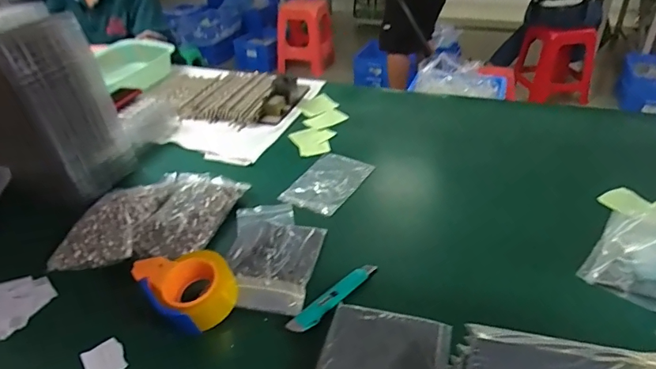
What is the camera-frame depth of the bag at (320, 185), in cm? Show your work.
Edge pixels: (277, 198), (375, 167)
Real size across the line of sight ≈ 20.2 cm
Size in the image = sqrt((375 - 277)^2 + (198 - 167)^2) = 103 px
Focal length ≈ 450 px
Depth = focal length * real size / size in the image = 450 * 20.2 / 103 = 88.3 cm
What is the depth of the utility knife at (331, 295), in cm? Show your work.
Edge pixels: (291, 331), (372, 265)
Real size across the line of sight ≈ 14.9 cm
Size in the image = sqrt((372 - 291)^2 + (331 - 265)^2) = 104 px
Depth = focal length * real size / size in the image = 450 * 14.9 / 104 = 64.5 cm
